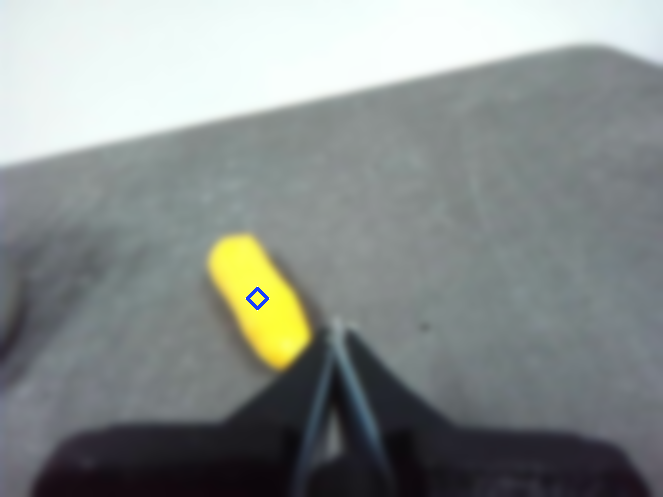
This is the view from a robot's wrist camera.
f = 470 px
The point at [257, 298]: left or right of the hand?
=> I'm going with left.
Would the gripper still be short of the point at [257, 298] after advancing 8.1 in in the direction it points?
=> No.
